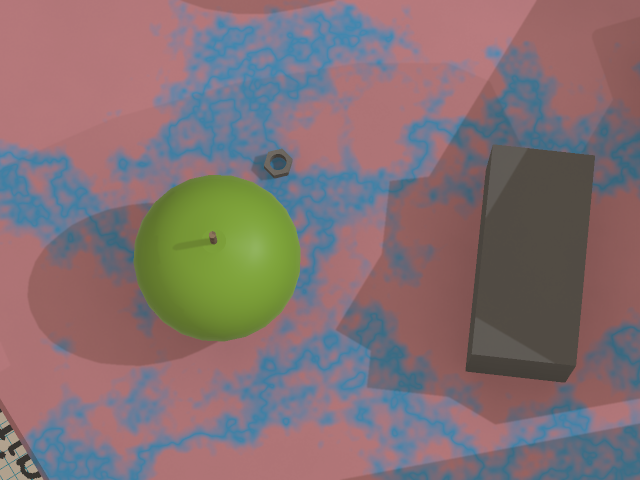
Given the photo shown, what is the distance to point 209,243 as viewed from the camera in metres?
0.802

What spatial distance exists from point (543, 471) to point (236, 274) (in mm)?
140

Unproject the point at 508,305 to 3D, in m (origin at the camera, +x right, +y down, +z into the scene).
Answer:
(0.068, 0.024, 0.815)

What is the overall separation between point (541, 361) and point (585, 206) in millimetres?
60

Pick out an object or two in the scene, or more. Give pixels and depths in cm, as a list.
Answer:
- block [530, 263]: 81.8 cm

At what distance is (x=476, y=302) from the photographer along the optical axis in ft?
2.685

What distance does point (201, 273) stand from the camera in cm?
80.1

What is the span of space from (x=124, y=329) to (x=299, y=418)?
0.243 ft

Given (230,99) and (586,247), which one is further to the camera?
(230,99)

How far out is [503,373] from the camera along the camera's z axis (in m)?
0.843

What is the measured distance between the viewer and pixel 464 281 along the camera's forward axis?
0.856 metres

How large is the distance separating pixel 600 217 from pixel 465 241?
52 mm

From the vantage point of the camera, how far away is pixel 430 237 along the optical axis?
0.860 m

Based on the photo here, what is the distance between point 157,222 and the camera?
2.664 feet

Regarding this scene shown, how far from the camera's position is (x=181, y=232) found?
0.804m

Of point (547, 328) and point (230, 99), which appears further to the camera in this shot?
point (230, 99)

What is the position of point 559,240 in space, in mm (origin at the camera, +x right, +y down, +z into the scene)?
(87, 0, 820)
